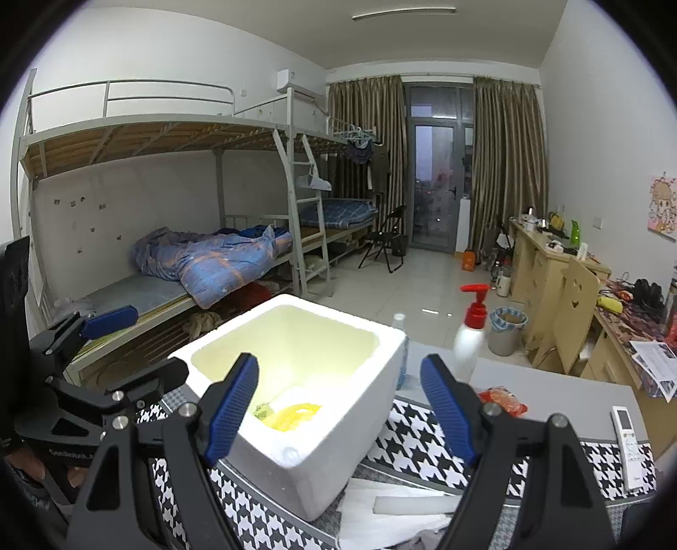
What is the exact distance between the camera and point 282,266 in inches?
98.96

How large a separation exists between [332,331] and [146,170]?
2349mm

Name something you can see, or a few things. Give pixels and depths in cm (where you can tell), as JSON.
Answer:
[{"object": "tabletop", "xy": [550, 389], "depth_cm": 33.2}, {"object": "red packet", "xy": [504, 400]}, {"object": "pump bottle", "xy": [470, 339], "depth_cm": 28.2}]

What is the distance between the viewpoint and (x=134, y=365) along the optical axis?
1.225m

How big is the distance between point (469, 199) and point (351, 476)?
3771 mm

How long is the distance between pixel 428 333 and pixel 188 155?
2.636 metres

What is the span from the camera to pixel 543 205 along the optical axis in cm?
252.8

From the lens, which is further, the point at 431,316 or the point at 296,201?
the point at 431,316

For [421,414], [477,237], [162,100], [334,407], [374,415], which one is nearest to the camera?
[334,407]

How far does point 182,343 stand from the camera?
1496 millimetres

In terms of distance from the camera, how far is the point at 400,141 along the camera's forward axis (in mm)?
3256

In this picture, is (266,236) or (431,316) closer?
(266,236)

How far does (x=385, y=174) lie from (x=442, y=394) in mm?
3824

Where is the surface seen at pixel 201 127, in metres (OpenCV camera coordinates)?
(-0.910, -1.064, 1.286)

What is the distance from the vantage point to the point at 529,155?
2.431 m

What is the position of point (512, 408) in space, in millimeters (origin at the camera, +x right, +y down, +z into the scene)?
(256, 177, 293)

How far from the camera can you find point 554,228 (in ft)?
6.446

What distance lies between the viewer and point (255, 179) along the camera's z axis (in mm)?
2760
